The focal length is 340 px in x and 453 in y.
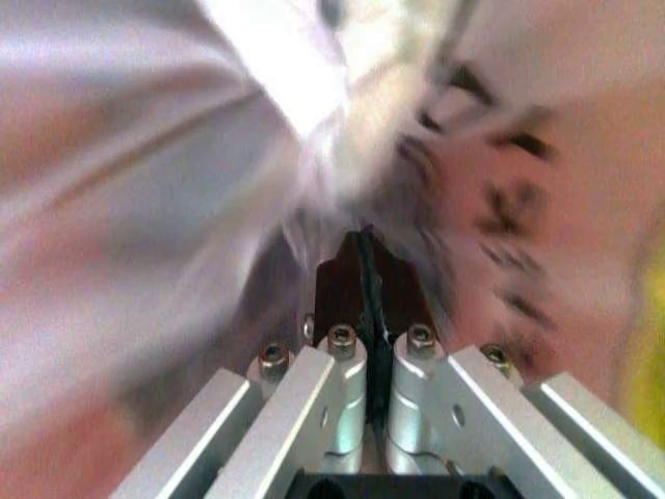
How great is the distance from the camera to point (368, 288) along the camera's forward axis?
0.359ft

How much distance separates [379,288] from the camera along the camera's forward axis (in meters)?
0.109
